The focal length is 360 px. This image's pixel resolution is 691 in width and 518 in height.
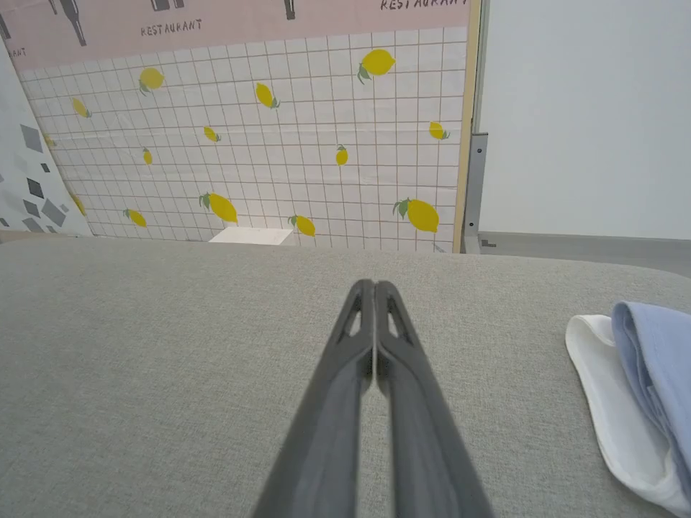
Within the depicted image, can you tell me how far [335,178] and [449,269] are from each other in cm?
59.5

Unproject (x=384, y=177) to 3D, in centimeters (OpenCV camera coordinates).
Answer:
(10.0, -20.6, 89.4)

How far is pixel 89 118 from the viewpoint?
3.413ft

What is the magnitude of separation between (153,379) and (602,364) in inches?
13.76

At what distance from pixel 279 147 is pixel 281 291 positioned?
64.6cm

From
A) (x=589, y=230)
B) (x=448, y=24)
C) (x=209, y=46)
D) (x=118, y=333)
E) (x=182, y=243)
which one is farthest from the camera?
(x=589, y=230)

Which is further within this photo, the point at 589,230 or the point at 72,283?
the point at 589,230

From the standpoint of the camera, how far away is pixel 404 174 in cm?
87.5

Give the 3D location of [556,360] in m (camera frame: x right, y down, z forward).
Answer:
(0.165, 0.080, 0.268)

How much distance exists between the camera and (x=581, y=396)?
0.785 ft

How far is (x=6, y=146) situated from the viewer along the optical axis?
1.185 metres

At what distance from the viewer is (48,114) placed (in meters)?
1.072

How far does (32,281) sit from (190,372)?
1.029 feet

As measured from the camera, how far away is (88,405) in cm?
27.0

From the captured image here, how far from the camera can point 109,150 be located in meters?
1.084

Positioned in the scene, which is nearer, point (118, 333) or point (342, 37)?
point (118, 333)

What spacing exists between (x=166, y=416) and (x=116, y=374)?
0.071 metres

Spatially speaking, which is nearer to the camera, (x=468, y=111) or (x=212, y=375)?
(x=212, y=375)

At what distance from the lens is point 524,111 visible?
35.07 inches

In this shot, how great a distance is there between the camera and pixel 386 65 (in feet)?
2.507

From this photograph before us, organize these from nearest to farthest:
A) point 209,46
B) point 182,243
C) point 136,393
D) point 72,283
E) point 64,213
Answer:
point 136,393, point 72,283, point 182,243, point 209,46, point 64,213

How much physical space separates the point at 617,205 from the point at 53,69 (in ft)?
5.293

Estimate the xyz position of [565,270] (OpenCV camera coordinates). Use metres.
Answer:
(0.248, 0.013, 0.387)
